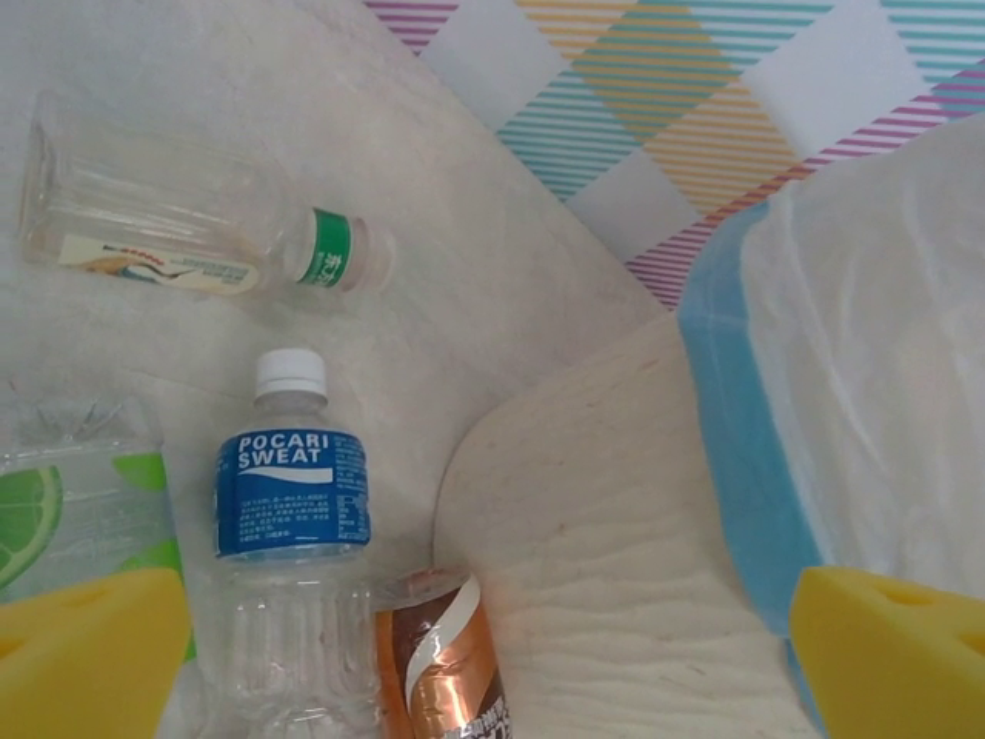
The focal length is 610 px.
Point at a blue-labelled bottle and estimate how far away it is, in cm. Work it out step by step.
Location: (296, 676)
Opposite edges: (216, 544), (365, 544)
Size in the image = 365 - 216 = 149 px
True size ≈ 5.8 cm
Distance = focal length × true size / size in the image = 610 × 5.8 / 149 = 23.7 cm
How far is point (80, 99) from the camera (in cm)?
28.9
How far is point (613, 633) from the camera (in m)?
0.23
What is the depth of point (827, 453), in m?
0.16
